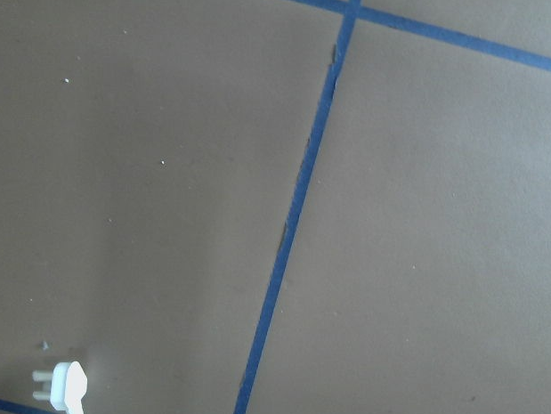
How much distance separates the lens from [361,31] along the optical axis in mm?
325

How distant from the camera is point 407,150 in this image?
0.335 m

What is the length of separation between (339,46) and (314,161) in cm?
9.3

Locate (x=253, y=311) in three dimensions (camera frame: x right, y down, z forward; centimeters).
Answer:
(-1.9, 8.9, 35.0)

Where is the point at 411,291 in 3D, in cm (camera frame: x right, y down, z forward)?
(11.5, 7.1, 34.8)

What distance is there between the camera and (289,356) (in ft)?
1.163

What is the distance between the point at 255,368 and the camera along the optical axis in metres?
0.356

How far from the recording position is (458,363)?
355mm

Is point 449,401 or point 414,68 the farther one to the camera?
point 449,401

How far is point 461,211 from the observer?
0.340 metres

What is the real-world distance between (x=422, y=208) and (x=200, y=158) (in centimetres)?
18.7

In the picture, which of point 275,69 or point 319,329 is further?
point 319,329

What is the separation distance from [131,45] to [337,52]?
6.48 inches

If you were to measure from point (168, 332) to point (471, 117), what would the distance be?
0.308 m

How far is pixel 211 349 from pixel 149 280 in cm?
7.9

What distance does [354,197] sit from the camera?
34.0 cm

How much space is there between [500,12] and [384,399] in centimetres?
33.3

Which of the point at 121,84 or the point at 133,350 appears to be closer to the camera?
the point at 121,84

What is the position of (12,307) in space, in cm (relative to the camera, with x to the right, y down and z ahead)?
(-22.5, 8.6, 35.1)

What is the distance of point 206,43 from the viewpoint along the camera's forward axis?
1.072 ft

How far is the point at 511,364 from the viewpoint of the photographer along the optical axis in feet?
1.164
